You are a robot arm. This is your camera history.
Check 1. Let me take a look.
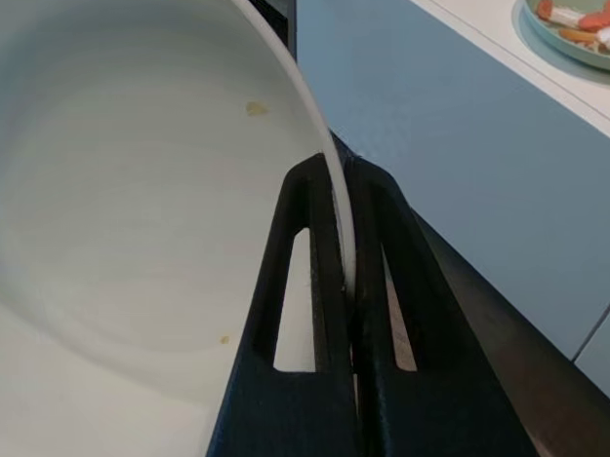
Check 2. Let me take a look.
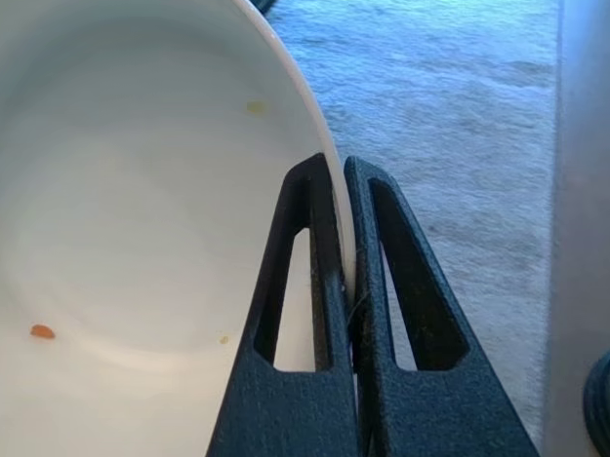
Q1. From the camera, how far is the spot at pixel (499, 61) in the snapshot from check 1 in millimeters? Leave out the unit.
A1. 634

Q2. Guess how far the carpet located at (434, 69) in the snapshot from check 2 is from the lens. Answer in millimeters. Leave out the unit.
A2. 1271

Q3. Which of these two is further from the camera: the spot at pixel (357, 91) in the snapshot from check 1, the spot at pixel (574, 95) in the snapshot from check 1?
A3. spot at pixel (357, 91) in the snapshot from check 1

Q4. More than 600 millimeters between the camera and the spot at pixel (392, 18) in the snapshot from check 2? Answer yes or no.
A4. yes

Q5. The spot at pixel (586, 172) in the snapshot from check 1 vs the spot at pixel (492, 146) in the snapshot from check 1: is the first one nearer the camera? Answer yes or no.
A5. yes

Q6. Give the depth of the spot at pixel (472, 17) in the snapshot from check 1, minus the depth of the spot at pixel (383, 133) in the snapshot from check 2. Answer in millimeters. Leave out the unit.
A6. -474

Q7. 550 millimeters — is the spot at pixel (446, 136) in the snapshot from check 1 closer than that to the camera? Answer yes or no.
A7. no

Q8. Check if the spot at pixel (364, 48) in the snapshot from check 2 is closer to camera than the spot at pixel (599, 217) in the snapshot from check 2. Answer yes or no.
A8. no

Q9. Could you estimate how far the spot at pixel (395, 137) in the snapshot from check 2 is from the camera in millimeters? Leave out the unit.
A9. 1151

